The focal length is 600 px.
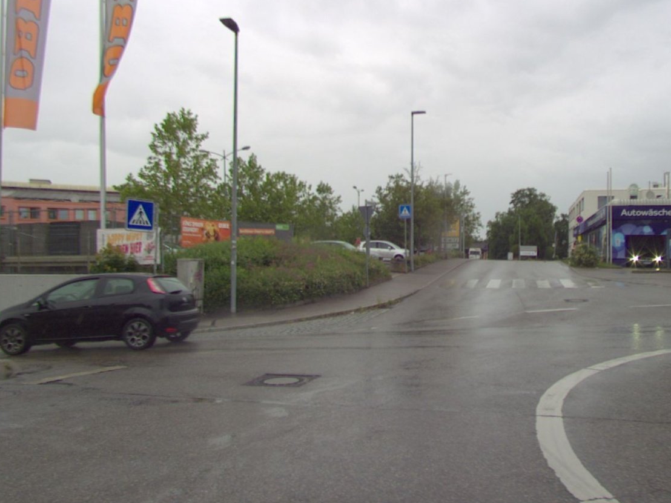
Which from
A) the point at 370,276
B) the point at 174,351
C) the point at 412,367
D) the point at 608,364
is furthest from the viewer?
the point at 412,367

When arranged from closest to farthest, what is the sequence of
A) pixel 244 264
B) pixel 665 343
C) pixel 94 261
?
pixel 665 343
pixel 94 261
pixel 244 264

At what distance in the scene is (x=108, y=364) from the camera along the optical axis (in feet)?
32.8

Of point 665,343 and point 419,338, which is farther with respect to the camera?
point 419,338

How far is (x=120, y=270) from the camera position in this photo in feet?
56.5

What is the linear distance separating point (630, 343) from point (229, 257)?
43.4 feet

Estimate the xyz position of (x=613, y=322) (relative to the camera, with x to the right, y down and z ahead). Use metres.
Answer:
(6.40, 1.59, 13.29)

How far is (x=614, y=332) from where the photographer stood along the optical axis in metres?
11.7

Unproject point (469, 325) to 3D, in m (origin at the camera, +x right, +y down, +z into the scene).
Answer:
(3.18, 1.71, 14.08)

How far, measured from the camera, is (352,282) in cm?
2097

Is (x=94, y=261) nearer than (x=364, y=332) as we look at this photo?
No

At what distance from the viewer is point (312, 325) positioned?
15195 mm

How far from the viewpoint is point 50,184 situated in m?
79.9

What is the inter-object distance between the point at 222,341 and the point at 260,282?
7012 mm

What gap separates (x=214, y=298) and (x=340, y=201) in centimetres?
6846

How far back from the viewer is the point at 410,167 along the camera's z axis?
113ft

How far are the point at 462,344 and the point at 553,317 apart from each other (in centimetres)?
516

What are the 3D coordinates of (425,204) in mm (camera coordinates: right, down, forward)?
(5070, -2562, 33569)

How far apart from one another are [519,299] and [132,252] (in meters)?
11.6

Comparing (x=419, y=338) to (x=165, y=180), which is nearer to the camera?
(x=419, y=338)

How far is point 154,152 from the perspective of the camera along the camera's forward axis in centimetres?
4119

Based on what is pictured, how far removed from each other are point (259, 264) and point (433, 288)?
25.1ft

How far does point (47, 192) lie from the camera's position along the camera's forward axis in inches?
3081
